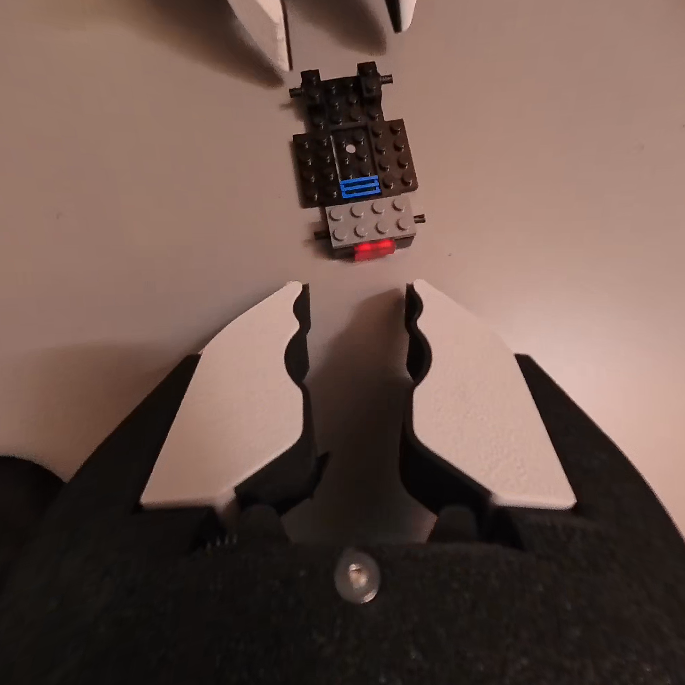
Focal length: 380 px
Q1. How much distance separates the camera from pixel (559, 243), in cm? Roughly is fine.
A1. about 15cm

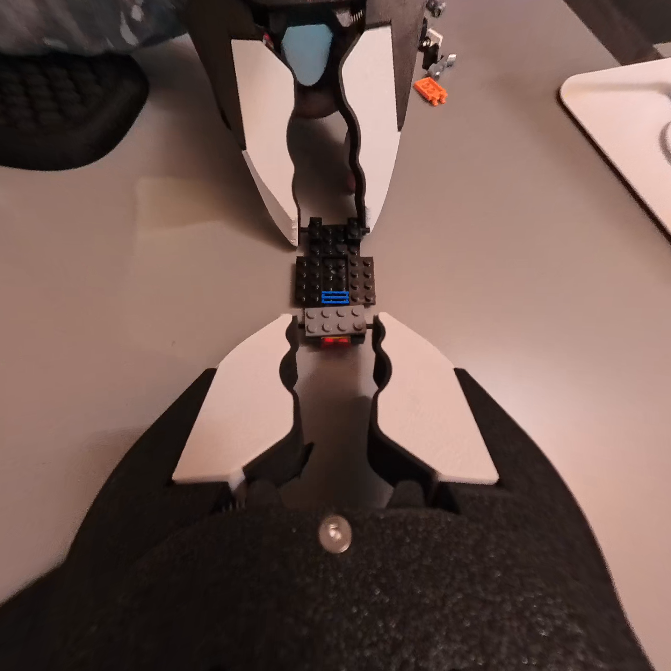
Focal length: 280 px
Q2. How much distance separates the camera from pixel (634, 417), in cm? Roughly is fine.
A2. about 16cm

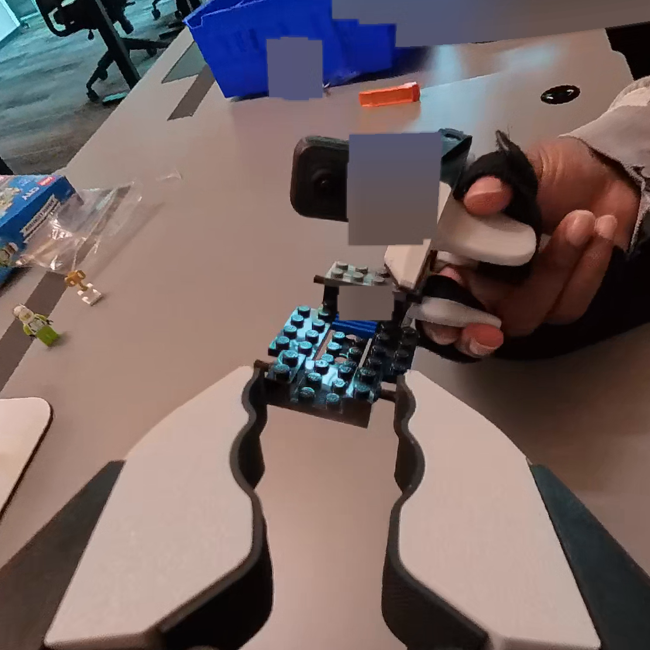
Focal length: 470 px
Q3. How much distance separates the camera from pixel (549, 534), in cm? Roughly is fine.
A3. about 7cm

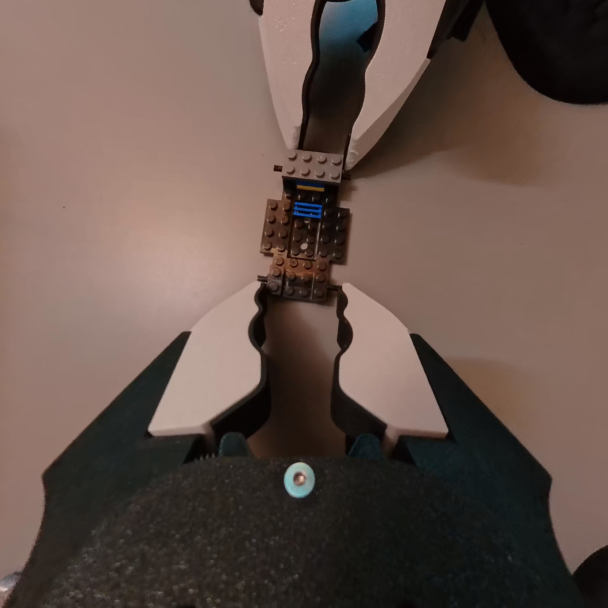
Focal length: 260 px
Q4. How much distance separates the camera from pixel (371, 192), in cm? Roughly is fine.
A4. about 15cm

